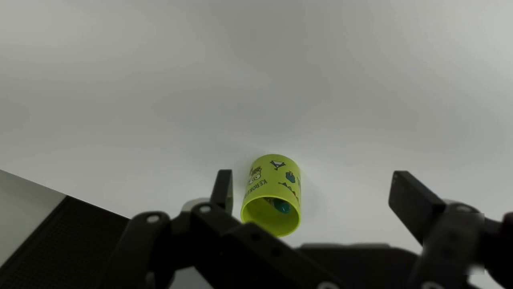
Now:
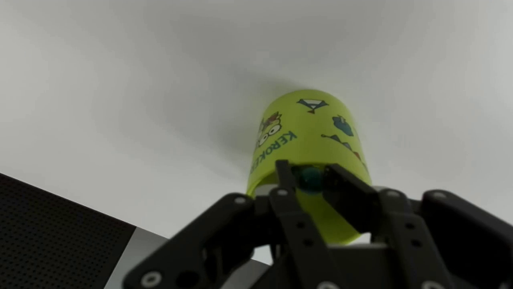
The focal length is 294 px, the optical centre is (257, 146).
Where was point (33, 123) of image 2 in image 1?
[119, 177]
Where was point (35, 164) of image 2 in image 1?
[116, 199]
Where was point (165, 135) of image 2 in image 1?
[191, 182]
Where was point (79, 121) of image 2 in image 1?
[145, 175]
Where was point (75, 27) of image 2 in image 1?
[149, 134]
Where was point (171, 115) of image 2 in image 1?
[195, 172]
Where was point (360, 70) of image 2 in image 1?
[288, 150]
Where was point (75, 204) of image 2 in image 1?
[122, 223]
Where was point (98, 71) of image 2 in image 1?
[158, 152]
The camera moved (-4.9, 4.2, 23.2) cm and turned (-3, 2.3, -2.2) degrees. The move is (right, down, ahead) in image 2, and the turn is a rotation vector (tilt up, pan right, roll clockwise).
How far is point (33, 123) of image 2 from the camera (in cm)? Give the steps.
Same point in image 1: (119, 177)
Lens distortion: small
Corrected for the turn = (119, 177) rotated by (3, -2.3, 2.2) degrees = (104, 156)
Parallax in x = 104 − 33 = 71 px
Pixels from centre = 104 − 257 = -153 px
Depth = (focal length × move right − pixels from centre × move ahead) ÷ parallax = (294 × (-4.9) − (-153) × 23.2) ÷ 71 = (-1440.6 − (-3549.6)) ÷ 71 = 2109 ÷ 71 = 29.7 cm
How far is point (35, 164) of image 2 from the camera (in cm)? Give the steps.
Same point in image 1: (116, 199)
Lens distortion: small
Corrected for the turn = (116, 199) rotated by (3, -2.3, 2.2) degrees = (101, 178)
Parallax in x = 101 − 35 = 66 px
Pixels from centre = 101 − 257 = -156 px
Depth = (focal length × move right − pixels from centre × move ahead) ÷ parallax = (294 × (-4.9) − (-156) × 23.2) ÷ 66 = (-1440.6 − (-3619.2)) ÷ 66 = 2178.6 ÷ 66 = 33.0 cm
